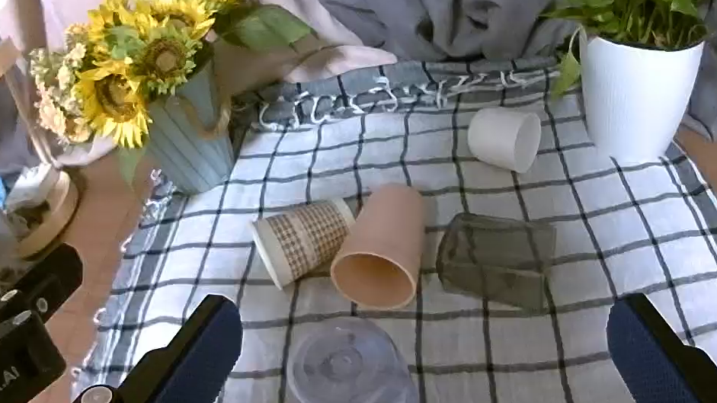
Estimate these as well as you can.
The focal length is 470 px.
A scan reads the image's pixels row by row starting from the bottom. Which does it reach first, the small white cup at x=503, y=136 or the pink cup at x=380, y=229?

The pink cup

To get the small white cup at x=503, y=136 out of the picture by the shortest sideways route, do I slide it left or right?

Right

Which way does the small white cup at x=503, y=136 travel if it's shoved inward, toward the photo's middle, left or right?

Left

